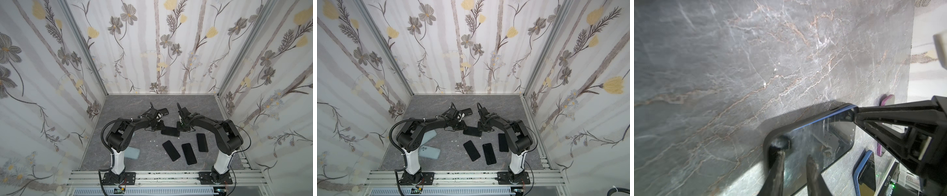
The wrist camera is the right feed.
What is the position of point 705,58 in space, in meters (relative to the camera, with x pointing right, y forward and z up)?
(-0.057, 0.070, 0.023)

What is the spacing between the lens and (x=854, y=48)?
0.17m

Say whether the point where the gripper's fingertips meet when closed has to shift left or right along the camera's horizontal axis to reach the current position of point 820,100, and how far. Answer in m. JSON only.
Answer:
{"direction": "right", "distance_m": 0.034}

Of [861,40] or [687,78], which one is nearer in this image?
[687,78]

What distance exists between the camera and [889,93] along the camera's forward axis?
0.963 feet

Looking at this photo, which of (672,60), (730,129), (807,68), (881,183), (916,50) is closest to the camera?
(672,60)

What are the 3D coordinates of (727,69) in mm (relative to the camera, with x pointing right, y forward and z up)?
(-48, 78, 19)

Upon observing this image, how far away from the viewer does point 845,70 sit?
6.38 inches

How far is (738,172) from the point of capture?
0.09m

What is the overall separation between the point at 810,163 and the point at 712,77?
0.09 metres

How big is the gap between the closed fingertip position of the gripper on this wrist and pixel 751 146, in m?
0.04

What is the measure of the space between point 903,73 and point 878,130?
334mm

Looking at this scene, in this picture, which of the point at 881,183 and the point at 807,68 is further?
the point at 881,183

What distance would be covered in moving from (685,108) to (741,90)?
0.03 m

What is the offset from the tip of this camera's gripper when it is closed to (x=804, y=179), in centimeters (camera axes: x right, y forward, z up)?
(1.3, 3.1, -3.8)

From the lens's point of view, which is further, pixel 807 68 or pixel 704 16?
pixel 807 68

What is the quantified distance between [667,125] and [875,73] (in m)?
0.30

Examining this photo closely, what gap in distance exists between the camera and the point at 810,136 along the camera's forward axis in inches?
4.73

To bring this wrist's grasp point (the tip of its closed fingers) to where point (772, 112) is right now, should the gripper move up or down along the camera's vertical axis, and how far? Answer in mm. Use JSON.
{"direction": "up", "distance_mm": 38}

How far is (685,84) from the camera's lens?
66 millimetres

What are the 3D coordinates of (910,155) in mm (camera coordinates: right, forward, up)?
(126, 117, -60)

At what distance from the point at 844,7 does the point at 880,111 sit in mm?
136

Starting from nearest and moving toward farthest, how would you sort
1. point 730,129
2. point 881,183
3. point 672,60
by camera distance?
point 672,60 < point 730,129 < point 881,183

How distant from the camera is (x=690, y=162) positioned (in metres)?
0.07

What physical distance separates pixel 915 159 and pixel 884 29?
23.1 cm

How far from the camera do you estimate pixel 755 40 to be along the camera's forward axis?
0.09 meters

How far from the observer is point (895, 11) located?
253 millimetres
